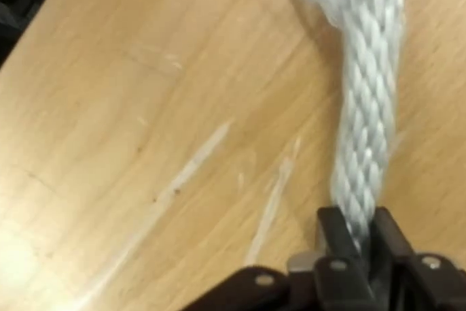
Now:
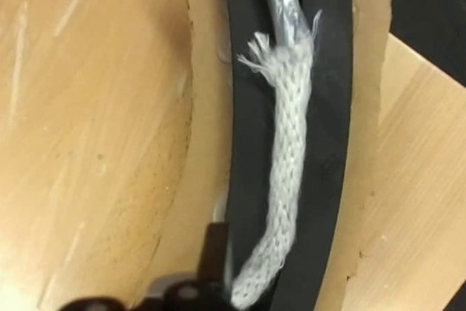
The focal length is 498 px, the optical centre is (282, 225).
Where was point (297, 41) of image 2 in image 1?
out of view
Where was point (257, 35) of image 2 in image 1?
out of view
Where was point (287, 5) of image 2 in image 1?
out of view
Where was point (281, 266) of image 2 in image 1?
out of view
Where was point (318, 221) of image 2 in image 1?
out of view
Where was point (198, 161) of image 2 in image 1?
out of view
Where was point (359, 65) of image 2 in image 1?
out of view
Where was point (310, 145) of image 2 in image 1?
out of view
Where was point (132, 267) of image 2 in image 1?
out of view
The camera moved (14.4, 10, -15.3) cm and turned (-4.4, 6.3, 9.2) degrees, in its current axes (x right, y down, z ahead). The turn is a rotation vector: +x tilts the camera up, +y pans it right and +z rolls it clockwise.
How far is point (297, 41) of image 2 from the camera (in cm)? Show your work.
Same point in image 1: out of view, so can't triangulate
Estimated depth ≈ 25.5 cm
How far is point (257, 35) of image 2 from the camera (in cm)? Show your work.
Same point in image 1: out of view, so can't triangulate
Estimated depth ≈ 25.8 cm
